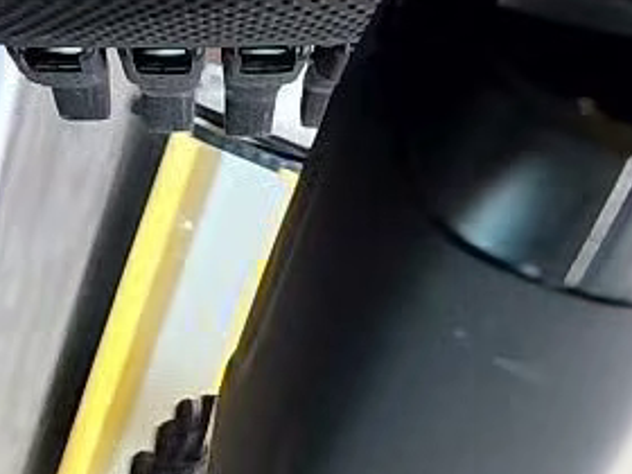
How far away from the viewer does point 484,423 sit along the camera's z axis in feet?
0.223

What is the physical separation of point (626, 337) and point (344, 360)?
0.078ft

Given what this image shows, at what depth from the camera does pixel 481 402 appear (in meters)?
0.067

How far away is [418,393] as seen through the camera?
0.220ft

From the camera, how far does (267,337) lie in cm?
7.6

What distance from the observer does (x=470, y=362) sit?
6.5cm

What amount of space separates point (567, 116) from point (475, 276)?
0.050ft

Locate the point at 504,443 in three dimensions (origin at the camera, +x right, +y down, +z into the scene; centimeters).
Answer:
(1.7, 1.9, 6.9)

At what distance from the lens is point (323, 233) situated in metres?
0.067

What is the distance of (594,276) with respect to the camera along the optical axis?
0.058m

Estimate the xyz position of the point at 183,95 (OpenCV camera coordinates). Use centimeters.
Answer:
(-3.0, -3.2, 15.0)

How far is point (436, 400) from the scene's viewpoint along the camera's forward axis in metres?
0.067

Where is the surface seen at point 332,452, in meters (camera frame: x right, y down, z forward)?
(0.001, 0.022, 0.073)

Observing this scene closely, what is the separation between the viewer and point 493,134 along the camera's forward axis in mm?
54
